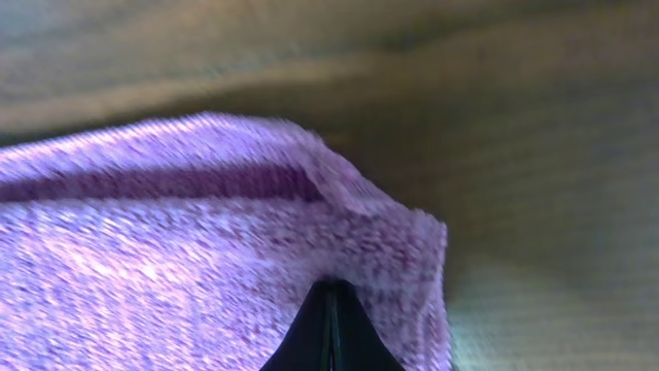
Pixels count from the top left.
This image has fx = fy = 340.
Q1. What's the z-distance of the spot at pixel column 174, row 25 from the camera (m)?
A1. 0.098 meters.

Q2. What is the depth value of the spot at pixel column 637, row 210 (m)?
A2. 0.080 meters.

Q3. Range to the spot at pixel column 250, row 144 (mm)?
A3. 97 millimeters.

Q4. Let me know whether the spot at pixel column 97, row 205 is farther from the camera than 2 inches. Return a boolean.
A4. True

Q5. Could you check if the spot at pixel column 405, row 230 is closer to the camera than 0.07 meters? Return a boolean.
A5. False

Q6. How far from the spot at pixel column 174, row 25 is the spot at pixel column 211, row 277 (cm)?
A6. 7.8 centimeters.

